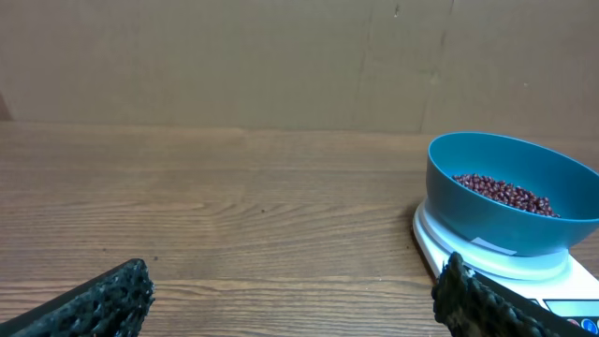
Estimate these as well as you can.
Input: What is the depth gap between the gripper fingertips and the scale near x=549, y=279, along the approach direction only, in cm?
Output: 14 centimetres more.
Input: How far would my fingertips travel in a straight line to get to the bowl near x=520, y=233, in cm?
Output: About 25 centimetres straight-line.
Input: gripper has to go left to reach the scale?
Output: no
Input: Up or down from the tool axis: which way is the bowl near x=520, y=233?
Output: Move down.
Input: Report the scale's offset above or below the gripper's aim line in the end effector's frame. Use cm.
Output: Roughly 14 centimetres down.
